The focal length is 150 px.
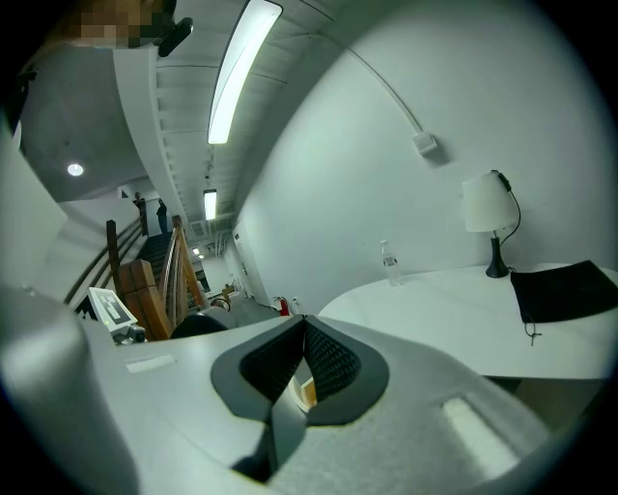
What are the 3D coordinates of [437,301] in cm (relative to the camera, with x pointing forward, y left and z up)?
(38.0, -44.6, -19.2)

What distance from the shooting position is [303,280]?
1535 millimetres

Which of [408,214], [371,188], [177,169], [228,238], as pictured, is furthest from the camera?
[228,238]

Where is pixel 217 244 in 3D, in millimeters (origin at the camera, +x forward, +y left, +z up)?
(3947, 2610, 12)

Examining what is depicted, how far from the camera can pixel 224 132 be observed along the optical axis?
96.6cm

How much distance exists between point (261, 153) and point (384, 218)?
1.578 m

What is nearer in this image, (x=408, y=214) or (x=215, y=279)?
(x=408, y=214)

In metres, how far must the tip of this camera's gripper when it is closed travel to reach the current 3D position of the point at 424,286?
0.645

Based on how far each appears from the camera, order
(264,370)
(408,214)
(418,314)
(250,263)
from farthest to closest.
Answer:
1. (250,263)
2. (408,214)
3. (418,314)
4. (264,370)

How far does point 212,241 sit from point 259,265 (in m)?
2.377

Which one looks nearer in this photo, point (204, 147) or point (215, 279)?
point (204, 147)

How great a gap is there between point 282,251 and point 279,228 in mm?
280

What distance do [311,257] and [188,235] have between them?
3.549 meters

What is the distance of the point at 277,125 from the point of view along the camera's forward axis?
118.5cm

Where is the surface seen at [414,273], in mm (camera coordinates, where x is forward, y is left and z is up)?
(649, -559, -147)

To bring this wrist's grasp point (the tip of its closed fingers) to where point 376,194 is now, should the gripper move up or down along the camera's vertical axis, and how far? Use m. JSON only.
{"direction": "up", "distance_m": 0.318}

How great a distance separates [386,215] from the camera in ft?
2.303

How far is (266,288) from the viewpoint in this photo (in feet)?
8.478

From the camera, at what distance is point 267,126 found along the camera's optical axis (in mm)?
1306

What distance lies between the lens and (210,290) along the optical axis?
4.019 m

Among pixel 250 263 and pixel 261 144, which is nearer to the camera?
pixel 261 144

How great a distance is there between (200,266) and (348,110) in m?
5.276

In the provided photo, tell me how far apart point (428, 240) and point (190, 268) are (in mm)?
2921

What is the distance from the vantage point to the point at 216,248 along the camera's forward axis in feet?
13.084

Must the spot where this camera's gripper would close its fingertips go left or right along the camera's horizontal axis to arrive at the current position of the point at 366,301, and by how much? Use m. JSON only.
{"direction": "right", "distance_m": 0.276}

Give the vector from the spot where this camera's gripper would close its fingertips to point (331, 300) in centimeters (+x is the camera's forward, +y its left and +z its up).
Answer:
(113.9, -23.3, -44.2)

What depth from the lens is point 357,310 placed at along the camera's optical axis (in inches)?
21.91
